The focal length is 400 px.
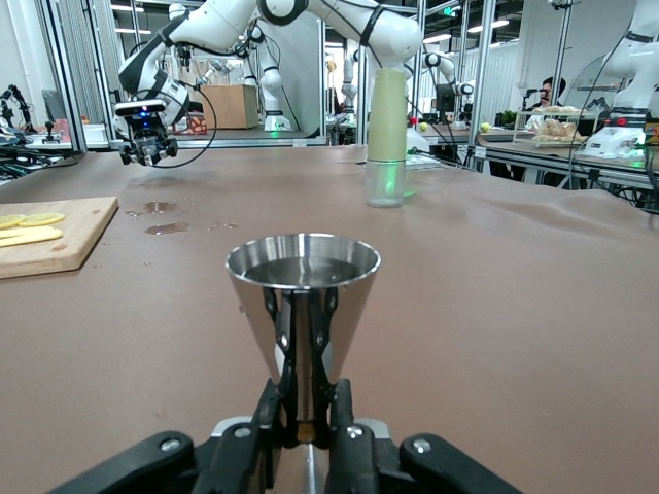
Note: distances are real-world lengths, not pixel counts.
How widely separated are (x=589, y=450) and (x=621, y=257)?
1.199 feet

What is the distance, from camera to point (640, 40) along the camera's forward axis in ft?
4.570

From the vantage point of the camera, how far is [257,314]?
11.1 cm

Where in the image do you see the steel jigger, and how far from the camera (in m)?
[304, 292], 0.103 m

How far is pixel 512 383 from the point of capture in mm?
265

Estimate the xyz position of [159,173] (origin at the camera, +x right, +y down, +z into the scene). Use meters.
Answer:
(-0.490, -0.219, 1.119)

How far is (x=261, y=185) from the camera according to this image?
93.6 cm

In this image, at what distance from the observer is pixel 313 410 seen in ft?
0.414

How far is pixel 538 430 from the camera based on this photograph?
226mm

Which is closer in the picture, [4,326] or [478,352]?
[478,352]

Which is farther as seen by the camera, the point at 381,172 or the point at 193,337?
the point at 381,172

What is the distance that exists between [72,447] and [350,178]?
0.889 m

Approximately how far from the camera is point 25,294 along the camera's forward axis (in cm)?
38.9

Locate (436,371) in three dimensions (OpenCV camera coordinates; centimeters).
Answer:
(7.2, 8.4, 27.8)

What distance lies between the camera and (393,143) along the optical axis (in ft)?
2.306

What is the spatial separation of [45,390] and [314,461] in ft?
0.656

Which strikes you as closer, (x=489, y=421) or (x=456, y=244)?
(x=489, y=421)

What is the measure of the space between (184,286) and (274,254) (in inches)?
11.98
